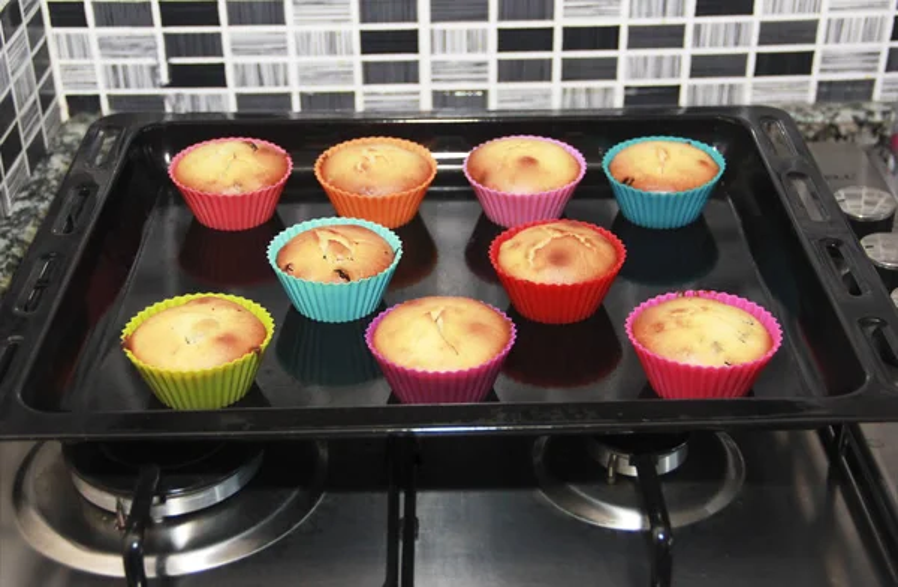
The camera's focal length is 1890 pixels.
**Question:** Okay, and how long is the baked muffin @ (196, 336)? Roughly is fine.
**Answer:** 7 cm

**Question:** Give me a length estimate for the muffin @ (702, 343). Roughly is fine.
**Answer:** 7 cm

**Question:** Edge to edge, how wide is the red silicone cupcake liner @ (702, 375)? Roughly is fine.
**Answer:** 7 cm

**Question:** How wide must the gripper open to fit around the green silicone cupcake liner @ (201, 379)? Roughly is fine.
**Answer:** 6 cm

